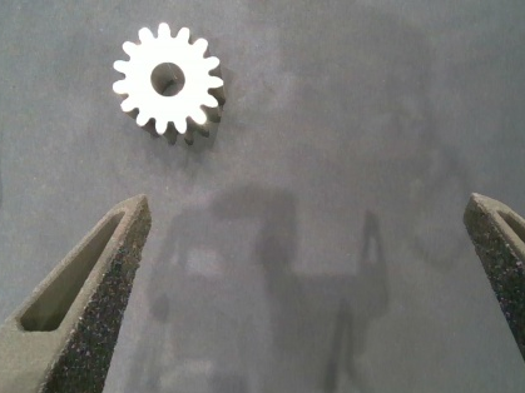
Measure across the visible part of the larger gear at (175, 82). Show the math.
Actual size ≈ 4.6 cm
Endpoints: (128, 60), (219, 103)
Apparent size = √((219 - 128)² + (103 - 60)²) = 101 px
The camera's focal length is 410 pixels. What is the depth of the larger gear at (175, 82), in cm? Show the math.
Depth = focal length × actual size / apparent size = 410 × 4.6 / 101 = 18.7 cm
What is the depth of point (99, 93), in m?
0.21
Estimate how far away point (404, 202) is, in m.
0.23
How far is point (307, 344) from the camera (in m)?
0.23
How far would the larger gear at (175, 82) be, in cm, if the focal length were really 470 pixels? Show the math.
Depth = focal length × actual size / apparent size = 470 × 4.6 / 101 = 21.4 cm
